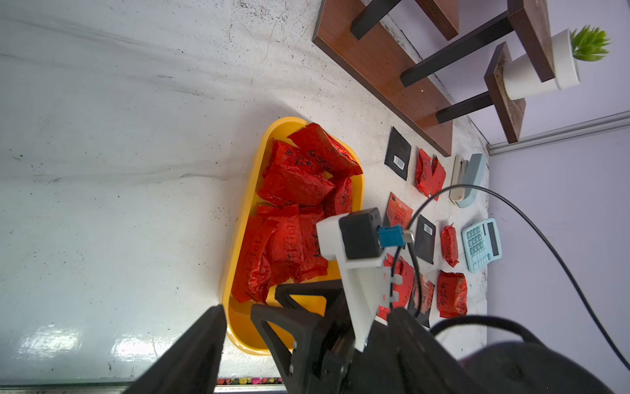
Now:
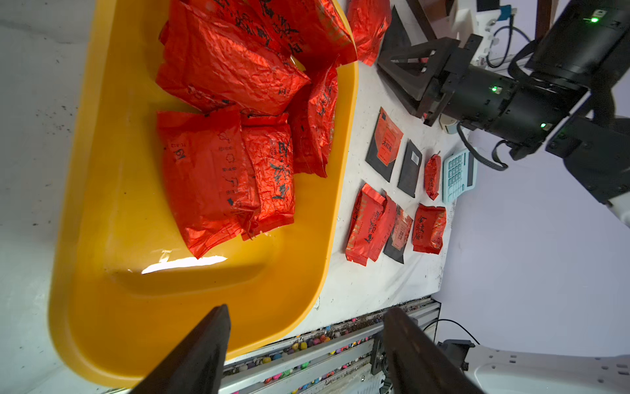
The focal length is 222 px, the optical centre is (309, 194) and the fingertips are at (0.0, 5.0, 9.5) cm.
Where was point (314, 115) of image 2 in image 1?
[338, 205]
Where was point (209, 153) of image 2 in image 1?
[281, 228]
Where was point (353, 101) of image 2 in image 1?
[363, 194]
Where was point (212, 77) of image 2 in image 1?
[284, 191]
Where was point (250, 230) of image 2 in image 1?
[298, 277]
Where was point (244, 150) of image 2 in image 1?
[299, 227]
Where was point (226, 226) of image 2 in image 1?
[284, 272]
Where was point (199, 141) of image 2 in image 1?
[277, 221]
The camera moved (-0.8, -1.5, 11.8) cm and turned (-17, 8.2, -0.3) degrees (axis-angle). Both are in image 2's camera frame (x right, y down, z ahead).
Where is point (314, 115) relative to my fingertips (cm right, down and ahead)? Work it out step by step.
Match in image 1: (338, 205)
Lens distortion: small, but non-square pixels can throw off triangulation
Depth by eye ≈ 18.6 cm
Right of the camera ≈ 0.4 cm
Down from the camera ≈ -6.2 cm
Offset = (right, down, depth) − fingertips = (0.4, -6.2, 18.6) − (0.0, 5.0, 9.5) = (0.4, -11.2, 9.1) cm
Between the fingers? no
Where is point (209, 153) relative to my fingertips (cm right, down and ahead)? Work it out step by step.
Match in image 1: (281, 228)
Lens distortion: small
With the camera's turn undone = (281, 228) rotated by (17, -8.2, 0.3) degrees = (248, 161)
Parallax in x = 248 − 209 = 39 px
Pixels from centre = 248 − 309 = -61 px
Depth = (focal length × move right − pixels from centre × move ahead) / parallax = (222 × (-0.8) − (-61) × 11.8) / 39 = (-177.6 − (-719.8)) / 39 = 542.2 / 39 = 13.9 cm
Right of the camera ≈ -6.3 cm
Down from the camera ≈ -2.4 cm
Offset = (right, down, depth) − fingertips = (-6.3, -2.4, 13.9) − (0.0, 5.0, 9.5) = (-6.3, -7.4, 4.4) cm
Between the fingers? no
